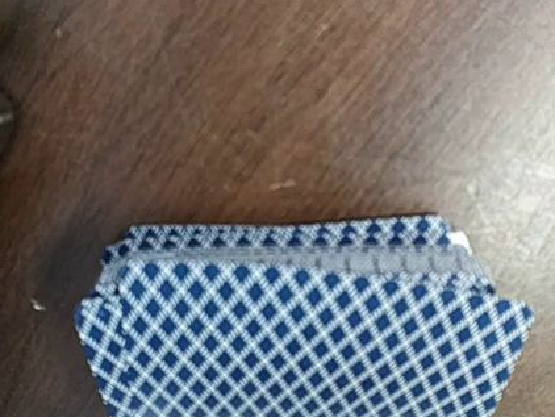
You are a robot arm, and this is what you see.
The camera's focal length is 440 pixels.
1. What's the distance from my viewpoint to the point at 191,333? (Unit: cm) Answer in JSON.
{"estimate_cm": 5.7}
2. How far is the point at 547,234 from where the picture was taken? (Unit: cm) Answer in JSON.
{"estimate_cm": 7.4}
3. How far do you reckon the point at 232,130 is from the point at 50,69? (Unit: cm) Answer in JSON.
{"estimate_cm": 3.4}
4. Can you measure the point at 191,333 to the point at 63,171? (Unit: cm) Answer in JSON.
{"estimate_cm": 3.9}
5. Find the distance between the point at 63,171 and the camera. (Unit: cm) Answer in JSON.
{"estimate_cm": 7.3}
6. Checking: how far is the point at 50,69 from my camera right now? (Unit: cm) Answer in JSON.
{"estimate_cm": 6.7}
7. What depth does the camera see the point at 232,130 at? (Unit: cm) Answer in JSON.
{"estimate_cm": 7.0}
